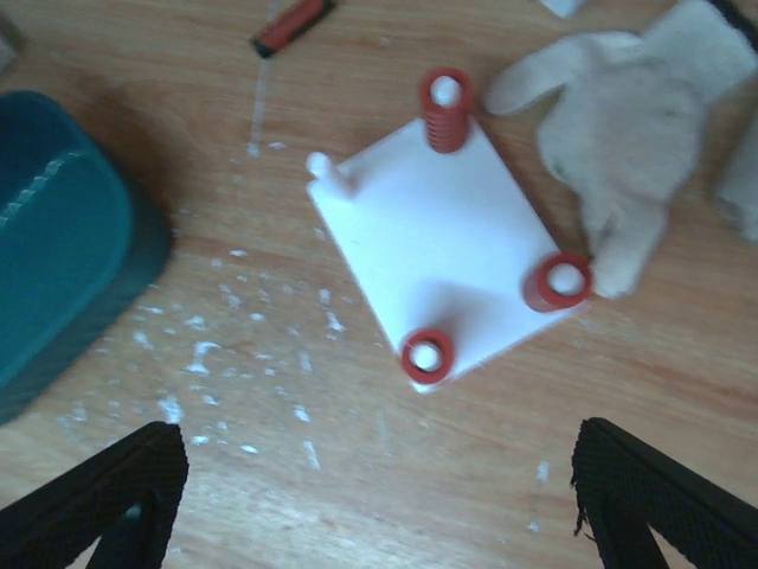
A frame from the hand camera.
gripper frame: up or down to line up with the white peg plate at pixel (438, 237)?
Move the gripper down.
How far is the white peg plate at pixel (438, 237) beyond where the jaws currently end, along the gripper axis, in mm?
Around 209 millimetres forward.
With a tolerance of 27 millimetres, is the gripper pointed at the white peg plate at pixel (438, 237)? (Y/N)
N
